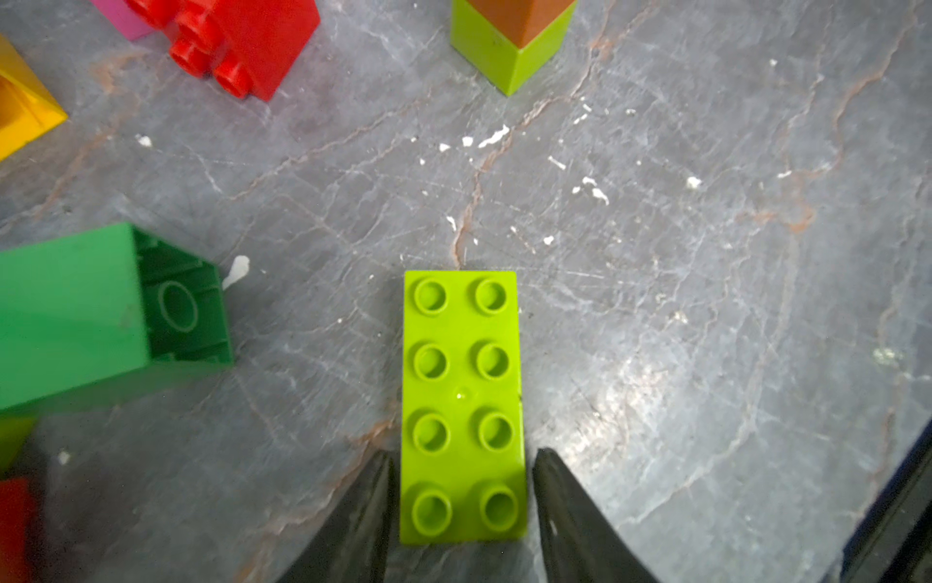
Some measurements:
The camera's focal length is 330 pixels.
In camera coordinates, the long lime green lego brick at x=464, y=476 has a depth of 3 inches.
